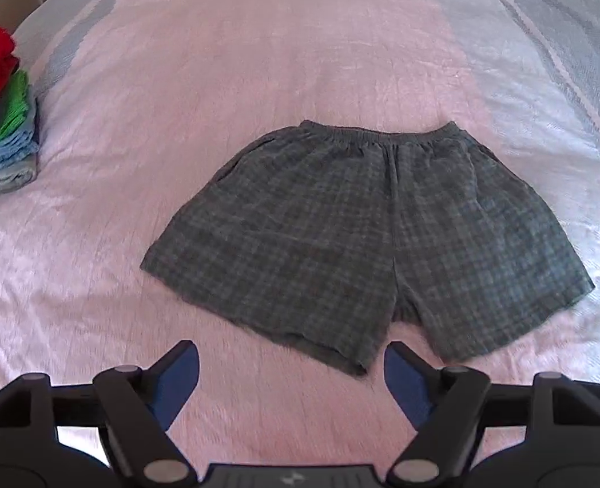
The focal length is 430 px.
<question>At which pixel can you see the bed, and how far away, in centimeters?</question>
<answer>(243,52), 74.8 centimetres</answer>
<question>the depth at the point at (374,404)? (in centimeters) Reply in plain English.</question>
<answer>38.0 centimetres from the camera.</answer>
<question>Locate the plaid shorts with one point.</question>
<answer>(365,247)</answer>
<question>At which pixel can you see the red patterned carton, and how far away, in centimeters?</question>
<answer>The camera can't see the red patterned carton from here.</answer>
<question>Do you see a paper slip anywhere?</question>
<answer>no</answer>
